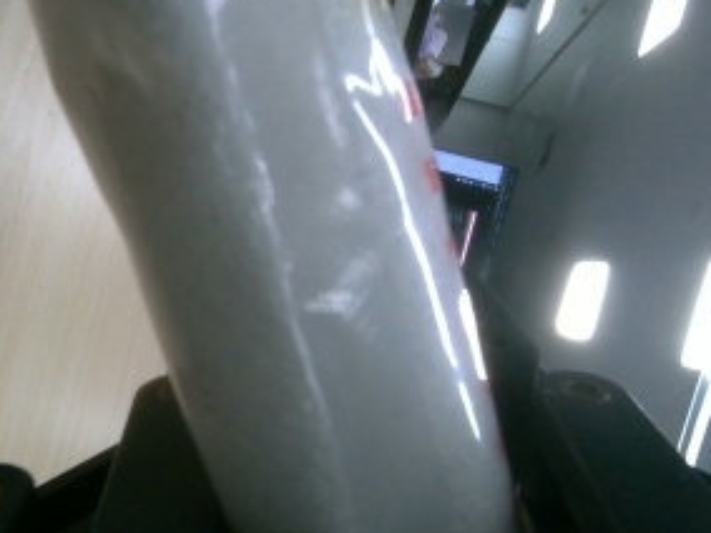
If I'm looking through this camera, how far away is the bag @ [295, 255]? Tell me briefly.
It's 0.06m away.
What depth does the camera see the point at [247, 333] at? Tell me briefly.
0.06m or so.
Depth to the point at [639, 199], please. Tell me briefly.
It's 3.24m away.
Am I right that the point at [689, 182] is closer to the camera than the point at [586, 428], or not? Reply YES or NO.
NO
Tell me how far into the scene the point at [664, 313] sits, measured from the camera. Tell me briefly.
About 2.88m from the camera.
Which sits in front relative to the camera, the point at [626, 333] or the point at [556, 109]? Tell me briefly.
It's the point at [626, 333].
